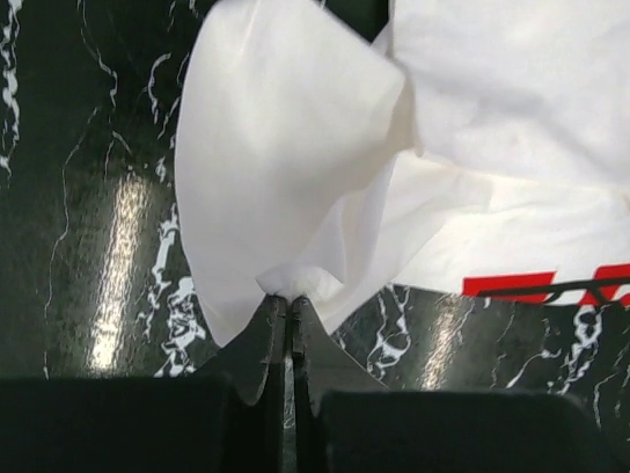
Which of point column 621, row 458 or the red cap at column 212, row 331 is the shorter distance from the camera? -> red cap not visible
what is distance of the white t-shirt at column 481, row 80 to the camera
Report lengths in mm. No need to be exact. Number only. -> 281
